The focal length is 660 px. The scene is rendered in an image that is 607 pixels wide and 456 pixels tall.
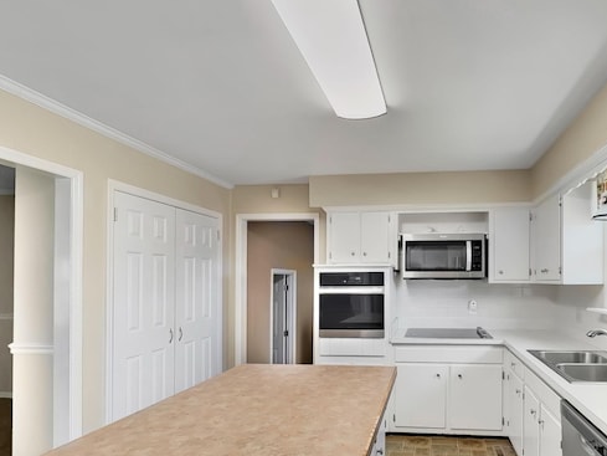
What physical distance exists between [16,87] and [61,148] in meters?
0.55

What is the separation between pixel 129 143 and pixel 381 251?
2.66m

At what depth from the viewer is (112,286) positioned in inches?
166

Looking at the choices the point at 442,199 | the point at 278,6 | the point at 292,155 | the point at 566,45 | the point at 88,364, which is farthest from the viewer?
the point at 442,199

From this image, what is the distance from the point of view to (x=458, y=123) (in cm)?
411

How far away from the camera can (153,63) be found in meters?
2.84

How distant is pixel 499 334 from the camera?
589 centimetres

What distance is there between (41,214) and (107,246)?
47cm

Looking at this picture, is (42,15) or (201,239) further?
(201,239)

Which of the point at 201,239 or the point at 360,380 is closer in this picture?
the point at 360,380

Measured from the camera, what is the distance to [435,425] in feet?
18.7

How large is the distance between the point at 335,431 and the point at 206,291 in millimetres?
4108

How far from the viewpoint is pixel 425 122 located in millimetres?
4056

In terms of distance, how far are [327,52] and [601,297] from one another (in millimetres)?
3206

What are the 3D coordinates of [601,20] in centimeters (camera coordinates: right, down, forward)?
(106, -74, 239)

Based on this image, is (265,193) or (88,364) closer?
(88,364)

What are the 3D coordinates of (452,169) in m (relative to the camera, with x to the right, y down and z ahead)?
(1.32, -0.52, 5.93)

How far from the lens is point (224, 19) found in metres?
2.34

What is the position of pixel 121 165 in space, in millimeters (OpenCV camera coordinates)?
(-1226, -417, 4352)

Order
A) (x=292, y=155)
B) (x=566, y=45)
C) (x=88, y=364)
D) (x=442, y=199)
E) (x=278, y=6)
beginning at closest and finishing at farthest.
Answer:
(x=278, y=6) < (x=566, y=45) < (x=88, y=364) < (x=292, y=155) < (x=442, y=199)

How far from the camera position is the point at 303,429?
2.20 meters

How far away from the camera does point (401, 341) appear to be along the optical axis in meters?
5.71

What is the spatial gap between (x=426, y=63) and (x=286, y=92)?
0.76 metres
